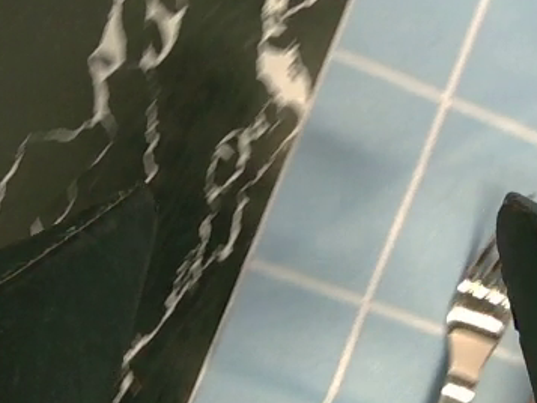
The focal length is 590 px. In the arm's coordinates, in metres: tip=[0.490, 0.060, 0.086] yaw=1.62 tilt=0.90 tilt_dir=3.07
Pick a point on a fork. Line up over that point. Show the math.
Fork: at (479, 315)
Spot straight below the gripper: (297, 187)
Gap right in the picture ≈ 0.069 m
Gap up in the picture ≈ -0.049 m
Picture right, in the arm's axes = (cos(yaw), sin(yaw)) = (cos(1.62), sin(1.62)) = (-0.049, 0.999)
Picture up, in the arm's axes = (-sin(yaw), cos(yaw)) = (-0.999, -0.049)
Move = gap right * picture right + gap up * picture up = 0.069 * (-0.049, 0.999) + (-0.049) * (-0.999, -0.049) = (0.046, 0.071) m
New position = tip + move = (0.490, 0.060) + (0.046, 0.071) = (0.536, 0.131) m
Length of the move = sqrt(0.046^2 + 0.071^2) = 0.085 m
Lined up already (within 0.02 m)? 0.085 >= 0.02, so no
